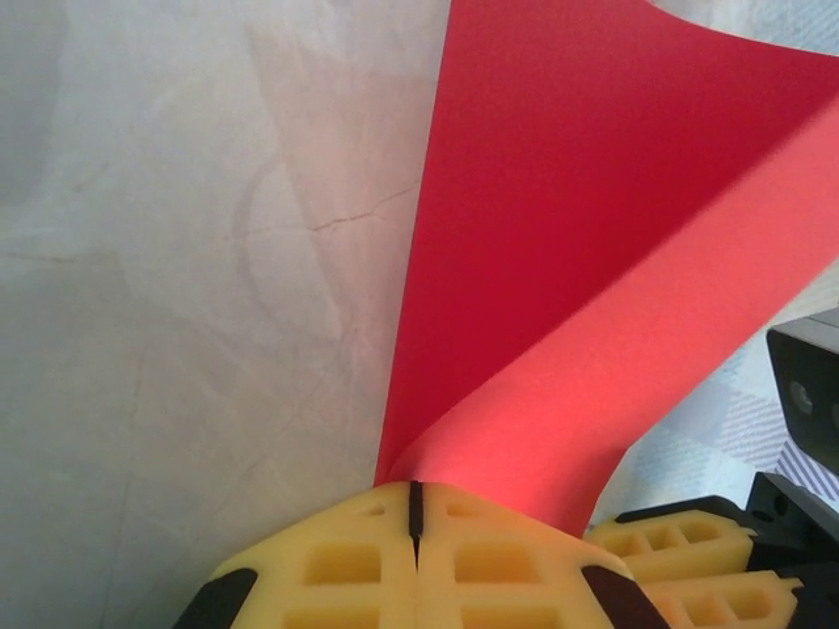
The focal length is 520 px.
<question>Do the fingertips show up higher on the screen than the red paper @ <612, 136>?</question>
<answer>No.</answer>
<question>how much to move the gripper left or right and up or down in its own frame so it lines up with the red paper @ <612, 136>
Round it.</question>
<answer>Move 4 centimetres right and 6 centimetres up.</answer>
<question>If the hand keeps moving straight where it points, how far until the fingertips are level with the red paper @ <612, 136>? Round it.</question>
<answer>It's 3 centimetres.</answer>
